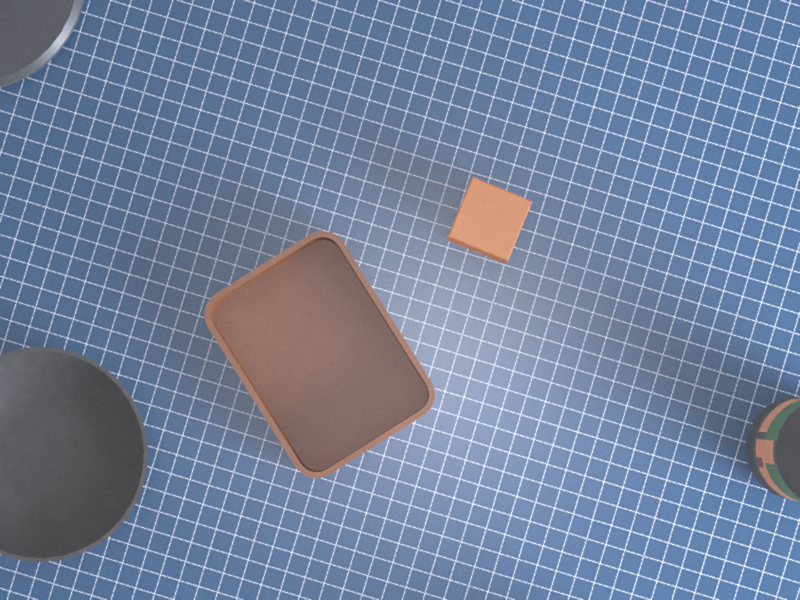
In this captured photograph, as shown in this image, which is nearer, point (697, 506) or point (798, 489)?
point (798, 489)

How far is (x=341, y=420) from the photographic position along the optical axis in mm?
1994

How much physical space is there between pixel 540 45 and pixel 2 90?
15.72 inches

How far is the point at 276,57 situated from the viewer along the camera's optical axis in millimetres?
2007

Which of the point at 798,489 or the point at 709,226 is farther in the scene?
the point at 709,226

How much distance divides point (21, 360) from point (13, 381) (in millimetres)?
21

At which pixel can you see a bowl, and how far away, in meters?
[65, 454], 1.990 meters

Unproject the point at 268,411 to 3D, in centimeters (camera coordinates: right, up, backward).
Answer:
(-9.5, -8.1, -196.5)

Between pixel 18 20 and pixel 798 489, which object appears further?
pixel 18 20

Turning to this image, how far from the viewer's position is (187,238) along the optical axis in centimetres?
200.1

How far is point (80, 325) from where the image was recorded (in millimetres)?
1998

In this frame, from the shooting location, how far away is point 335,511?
1.995m

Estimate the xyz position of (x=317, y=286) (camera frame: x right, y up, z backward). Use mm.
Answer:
(-61, 10, -1998)

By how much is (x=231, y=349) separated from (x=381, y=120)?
0.663 feet

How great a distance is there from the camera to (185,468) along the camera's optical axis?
199.5 cm

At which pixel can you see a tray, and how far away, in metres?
[319,354], 1.996 metres

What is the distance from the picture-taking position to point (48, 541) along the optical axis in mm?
1974

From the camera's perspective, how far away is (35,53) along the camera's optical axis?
1987 millimetres

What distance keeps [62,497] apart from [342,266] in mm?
266
